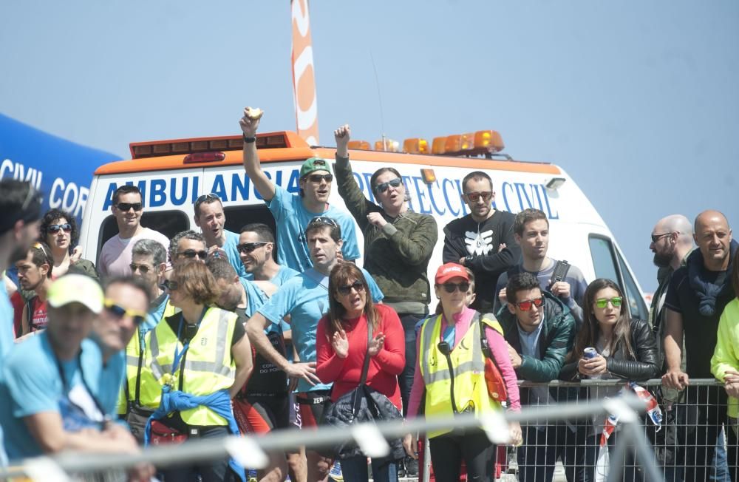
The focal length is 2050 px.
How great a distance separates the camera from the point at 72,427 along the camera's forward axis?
23.4 ft

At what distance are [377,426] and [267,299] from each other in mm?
7769

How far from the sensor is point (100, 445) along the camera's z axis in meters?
6.80

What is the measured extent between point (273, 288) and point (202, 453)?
348 inches

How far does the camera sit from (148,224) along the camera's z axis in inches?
680

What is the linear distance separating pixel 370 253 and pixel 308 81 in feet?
26.4

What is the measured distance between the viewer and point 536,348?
13.2 metres

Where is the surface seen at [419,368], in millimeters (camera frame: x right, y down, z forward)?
(297, 759, 12219)

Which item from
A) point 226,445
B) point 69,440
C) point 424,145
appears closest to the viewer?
point 226,445

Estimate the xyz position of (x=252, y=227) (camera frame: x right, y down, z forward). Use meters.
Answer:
(-0.83, -0.10, 14.48)

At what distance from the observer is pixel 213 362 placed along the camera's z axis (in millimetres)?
11352

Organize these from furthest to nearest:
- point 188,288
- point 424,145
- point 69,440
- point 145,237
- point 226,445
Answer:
point 424,145
point 145,237
point 188,288
point 69,440
point 226,445

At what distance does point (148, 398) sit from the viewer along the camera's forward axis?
1164cm

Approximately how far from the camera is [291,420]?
14250 millimetres

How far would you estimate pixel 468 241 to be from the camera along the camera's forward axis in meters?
15.6

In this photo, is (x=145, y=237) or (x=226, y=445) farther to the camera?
(x=145, y=237)

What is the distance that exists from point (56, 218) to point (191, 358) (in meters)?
4.53

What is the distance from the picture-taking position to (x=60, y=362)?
7.09 meters

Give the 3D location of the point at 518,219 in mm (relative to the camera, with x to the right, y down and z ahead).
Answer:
(1042, -153, 14367)

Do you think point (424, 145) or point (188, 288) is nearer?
point (188, 288)

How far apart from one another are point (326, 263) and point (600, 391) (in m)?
2.17

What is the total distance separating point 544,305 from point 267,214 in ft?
12.8
